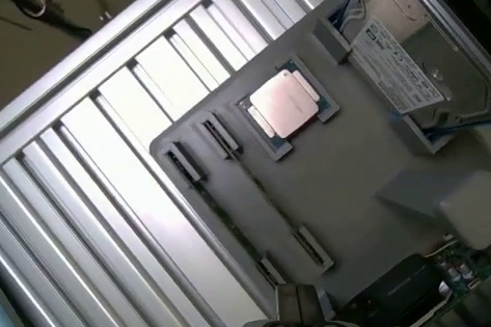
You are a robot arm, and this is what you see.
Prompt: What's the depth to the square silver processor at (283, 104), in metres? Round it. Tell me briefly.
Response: The square silver processor at (283, 104) has a depth from the camera of 0.31 metres.

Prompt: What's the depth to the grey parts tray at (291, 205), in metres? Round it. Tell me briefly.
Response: The grey parts tray at (291, 205) has a depth from the camera of 0.32 metres.

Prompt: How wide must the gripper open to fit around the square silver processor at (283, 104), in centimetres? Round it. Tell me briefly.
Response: The physical width of the square silver processor at (283, 104) comes out to 5 centimetres.

